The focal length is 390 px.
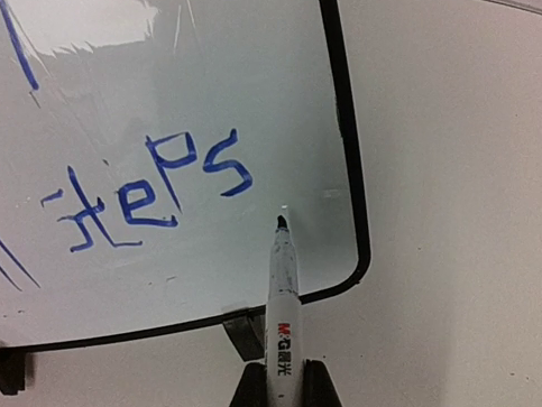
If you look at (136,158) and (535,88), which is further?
(535,88)

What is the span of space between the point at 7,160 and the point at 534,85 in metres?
0.379

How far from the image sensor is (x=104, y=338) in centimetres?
18.4

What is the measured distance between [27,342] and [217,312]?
0.389ft

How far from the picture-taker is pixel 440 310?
20.4 centimetres

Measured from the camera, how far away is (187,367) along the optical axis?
203 mm

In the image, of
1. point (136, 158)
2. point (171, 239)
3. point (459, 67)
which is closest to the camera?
point (136, 158)

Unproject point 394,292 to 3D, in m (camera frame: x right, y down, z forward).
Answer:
(0.071, 0.052, 0.212)

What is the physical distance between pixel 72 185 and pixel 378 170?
0.188m

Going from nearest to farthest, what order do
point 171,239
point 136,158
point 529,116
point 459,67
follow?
point 136,158 → point 171,239 → point 529,116 → point 459,67

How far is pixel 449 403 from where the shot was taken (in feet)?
0.583

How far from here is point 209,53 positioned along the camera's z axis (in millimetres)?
118

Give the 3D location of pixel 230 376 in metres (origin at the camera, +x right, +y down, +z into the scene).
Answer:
(-0.023, 0.096, 0.199)

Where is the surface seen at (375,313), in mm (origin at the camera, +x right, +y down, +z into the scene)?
(58, 63, 208)

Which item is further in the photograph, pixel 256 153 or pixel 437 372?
pixel 437 372

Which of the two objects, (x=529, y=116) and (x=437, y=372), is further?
(x=529, y=116)

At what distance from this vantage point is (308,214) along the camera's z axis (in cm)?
15.4

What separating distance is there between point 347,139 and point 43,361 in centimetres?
22.8

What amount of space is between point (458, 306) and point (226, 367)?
137 millimetres

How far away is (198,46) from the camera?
11.6 centimetres

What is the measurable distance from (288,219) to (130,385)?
142mm

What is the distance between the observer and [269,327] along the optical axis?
3.86 inches

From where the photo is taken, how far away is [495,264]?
0.211 meters
